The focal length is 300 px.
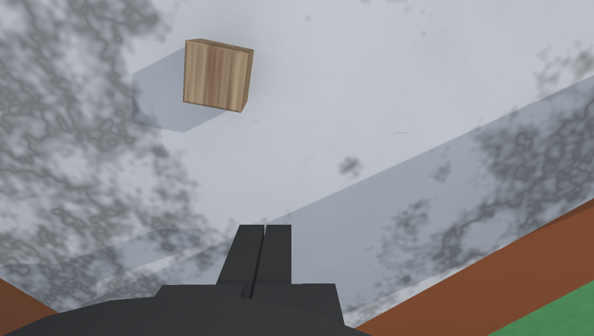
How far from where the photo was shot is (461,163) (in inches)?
5.95

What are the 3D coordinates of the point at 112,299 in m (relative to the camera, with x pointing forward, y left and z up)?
(0.183, 0.112, -0.080)

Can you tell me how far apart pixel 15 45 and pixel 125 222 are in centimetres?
9.1

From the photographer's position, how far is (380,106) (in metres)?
0.138

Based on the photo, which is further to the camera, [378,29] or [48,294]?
[48,294]

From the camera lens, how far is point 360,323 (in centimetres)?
19.8

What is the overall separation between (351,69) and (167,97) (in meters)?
0.082

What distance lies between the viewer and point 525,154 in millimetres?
150

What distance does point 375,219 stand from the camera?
0.164 m

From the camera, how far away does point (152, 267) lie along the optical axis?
0.174m

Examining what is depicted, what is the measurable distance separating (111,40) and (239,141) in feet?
0.215

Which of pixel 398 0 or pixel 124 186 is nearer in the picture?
pixel 398 0

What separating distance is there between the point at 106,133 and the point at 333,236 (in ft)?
0.410

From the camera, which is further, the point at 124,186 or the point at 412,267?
the point at 412,267

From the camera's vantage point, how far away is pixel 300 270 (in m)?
0.178

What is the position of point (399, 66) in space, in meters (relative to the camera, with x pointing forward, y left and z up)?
(0.131, -0.044, 0.044)

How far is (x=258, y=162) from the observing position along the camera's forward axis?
148 millimetres

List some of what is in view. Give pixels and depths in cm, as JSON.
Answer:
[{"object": "block", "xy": [216, 74], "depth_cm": 10.9}]
